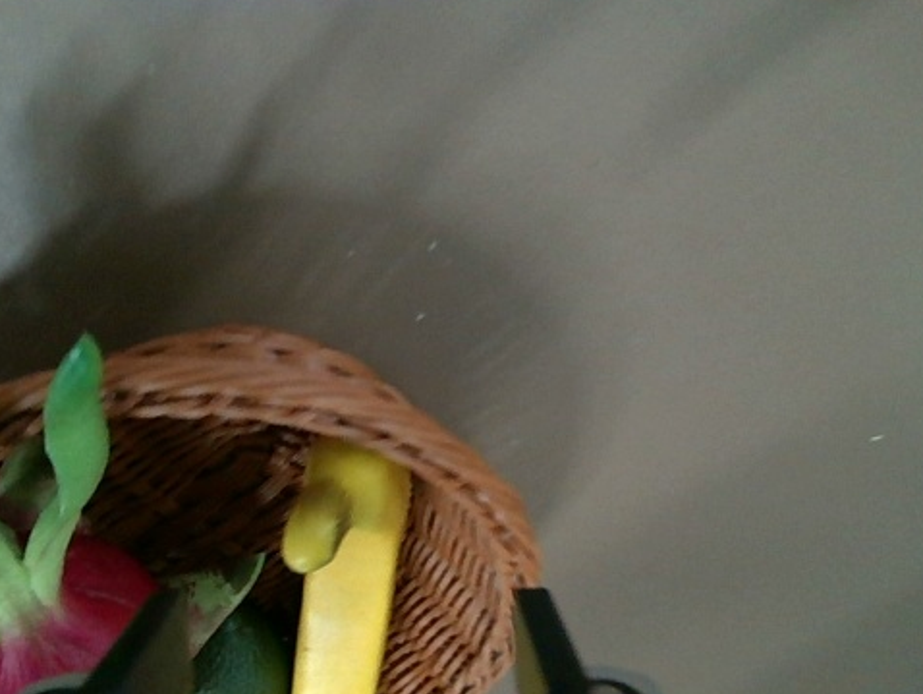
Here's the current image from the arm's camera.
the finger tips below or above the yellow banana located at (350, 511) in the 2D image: below
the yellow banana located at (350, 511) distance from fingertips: 0.067 metres
